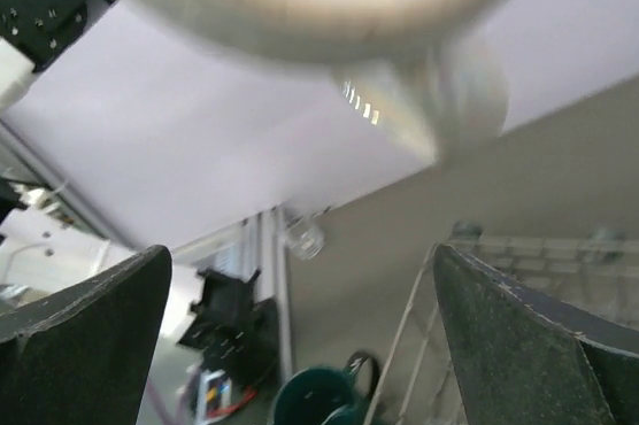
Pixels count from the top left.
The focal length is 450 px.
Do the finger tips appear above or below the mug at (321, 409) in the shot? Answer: Above
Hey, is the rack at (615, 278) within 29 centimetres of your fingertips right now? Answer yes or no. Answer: No
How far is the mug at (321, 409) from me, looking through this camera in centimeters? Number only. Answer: 45.5
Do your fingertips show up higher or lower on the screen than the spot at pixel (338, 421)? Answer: Higher
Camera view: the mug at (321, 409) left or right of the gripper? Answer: right
